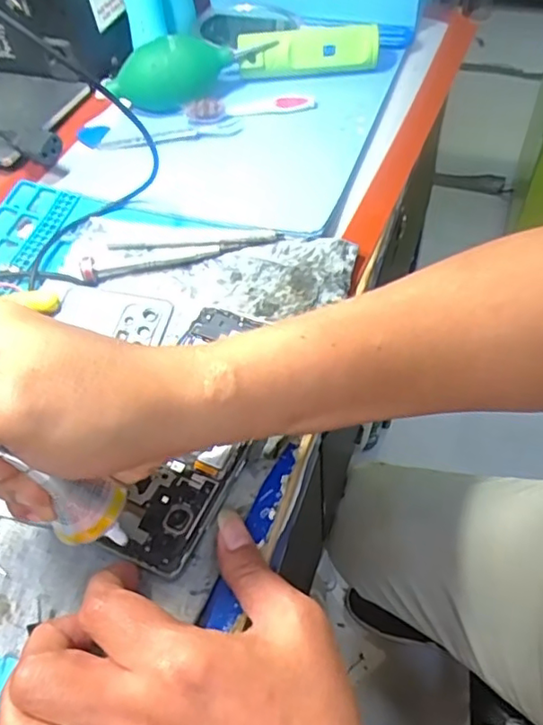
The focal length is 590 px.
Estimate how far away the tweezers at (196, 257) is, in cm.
40.4
